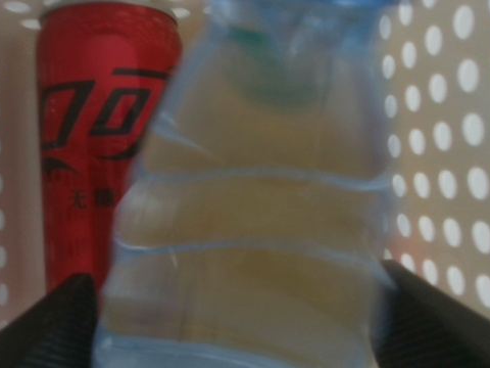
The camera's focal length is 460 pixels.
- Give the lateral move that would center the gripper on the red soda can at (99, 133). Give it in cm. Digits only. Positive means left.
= +5.3
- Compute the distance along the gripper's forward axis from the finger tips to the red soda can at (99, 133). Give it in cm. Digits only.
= 8.0
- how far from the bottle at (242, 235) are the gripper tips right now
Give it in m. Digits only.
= 0.074
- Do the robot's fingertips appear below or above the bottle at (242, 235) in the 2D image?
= below
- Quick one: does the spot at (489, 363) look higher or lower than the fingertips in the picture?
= lower
